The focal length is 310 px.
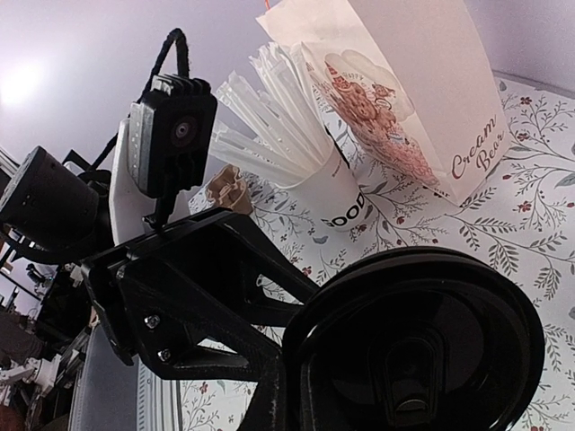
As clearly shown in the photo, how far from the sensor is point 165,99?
0.361ft

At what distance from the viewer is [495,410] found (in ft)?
0.258

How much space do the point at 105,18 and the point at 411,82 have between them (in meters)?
0.839

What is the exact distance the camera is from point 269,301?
6.82 inches

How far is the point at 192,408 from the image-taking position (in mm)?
365

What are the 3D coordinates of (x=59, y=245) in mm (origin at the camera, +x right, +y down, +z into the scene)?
(-152, 21, 163)

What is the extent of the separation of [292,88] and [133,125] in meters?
0.187

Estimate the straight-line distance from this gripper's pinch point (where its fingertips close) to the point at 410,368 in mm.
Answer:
44

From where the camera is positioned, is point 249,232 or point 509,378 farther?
point 249,232

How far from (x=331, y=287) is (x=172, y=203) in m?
0.106

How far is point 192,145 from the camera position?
13.7 centimetres

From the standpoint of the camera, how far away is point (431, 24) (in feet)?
0.657

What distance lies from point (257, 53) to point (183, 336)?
2.787 feet

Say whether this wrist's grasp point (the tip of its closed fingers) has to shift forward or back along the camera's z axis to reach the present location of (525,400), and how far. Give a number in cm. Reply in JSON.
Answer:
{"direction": "back", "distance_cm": 2.1}

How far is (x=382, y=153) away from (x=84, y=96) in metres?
0.827

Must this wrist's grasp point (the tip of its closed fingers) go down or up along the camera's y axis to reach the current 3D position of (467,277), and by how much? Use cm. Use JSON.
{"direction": "up", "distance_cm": 3.4}

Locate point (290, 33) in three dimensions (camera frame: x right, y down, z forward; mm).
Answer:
(2, -188, 283)

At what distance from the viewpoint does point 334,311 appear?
83 millimetres

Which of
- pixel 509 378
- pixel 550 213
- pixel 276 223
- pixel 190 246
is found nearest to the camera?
pixel 509 378

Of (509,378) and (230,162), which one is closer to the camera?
(509,378)

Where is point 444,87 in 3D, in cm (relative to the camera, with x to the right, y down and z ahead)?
(13.7, -11.1, 23.0)

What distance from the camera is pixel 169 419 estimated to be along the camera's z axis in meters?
0.377

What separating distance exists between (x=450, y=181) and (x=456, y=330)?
23.1cm

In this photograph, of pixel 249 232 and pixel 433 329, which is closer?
pixel 433 329

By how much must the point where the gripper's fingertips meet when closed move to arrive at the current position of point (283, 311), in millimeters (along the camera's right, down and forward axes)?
(-4, 0, 66)

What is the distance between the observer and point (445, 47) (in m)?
0.213

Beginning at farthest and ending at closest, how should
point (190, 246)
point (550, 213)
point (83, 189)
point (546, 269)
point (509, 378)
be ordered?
point (550, 213), point (546, 269), point (83, 189), point (190, 246), point (509, 378)
